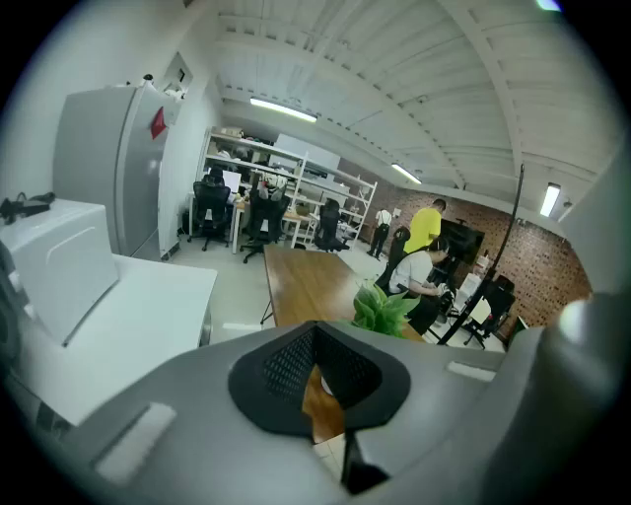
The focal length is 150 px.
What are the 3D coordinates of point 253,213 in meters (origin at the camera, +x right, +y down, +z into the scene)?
(-0.799, -0.488, 1.816)

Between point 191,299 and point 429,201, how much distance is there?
5.522 meters

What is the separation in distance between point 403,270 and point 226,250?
2.457 metres

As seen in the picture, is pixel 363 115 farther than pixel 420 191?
No

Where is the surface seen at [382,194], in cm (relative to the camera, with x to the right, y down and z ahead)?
(248.5, -211.7, 512.1)

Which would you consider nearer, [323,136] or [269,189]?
[269,189]

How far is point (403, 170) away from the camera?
3.125 m

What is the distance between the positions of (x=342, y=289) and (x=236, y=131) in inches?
121.70

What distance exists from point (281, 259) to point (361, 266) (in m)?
2.616

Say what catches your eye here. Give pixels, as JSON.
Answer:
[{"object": "plant", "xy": [384, 309]}]

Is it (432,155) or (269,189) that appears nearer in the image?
(269,189)

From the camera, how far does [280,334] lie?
84 millimetres

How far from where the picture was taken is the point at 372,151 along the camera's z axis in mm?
3435

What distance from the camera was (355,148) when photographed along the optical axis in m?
3.578

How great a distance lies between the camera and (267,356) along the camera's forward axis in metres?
0.061

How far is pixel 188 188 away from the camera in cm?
195.8

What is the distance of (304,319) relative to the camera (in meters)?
0.512

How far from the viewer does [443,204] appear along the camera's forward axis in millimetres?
1801
